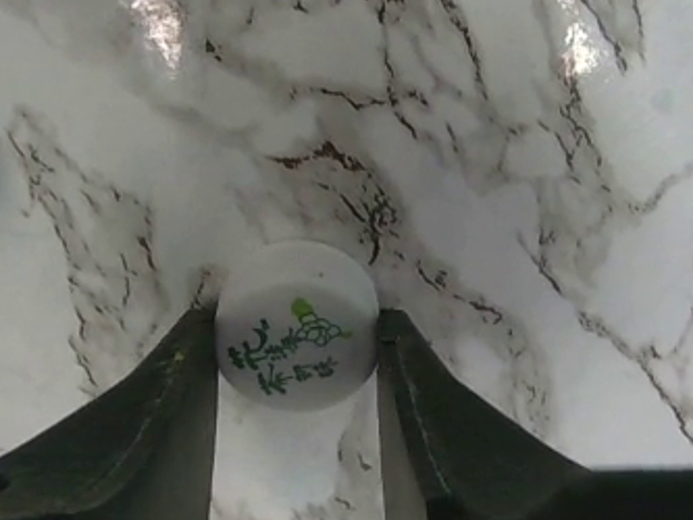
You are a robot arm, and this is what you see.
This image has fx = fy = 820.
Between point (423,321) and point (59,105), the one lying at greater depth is point (423,321).
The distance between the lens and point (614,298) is 15.2 centimetres.
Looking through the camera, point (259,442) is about 16.8 centimetres away.
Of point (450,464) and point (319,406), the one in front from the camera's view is point (450,464).
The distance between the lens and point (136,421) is 9.4 centimetres.
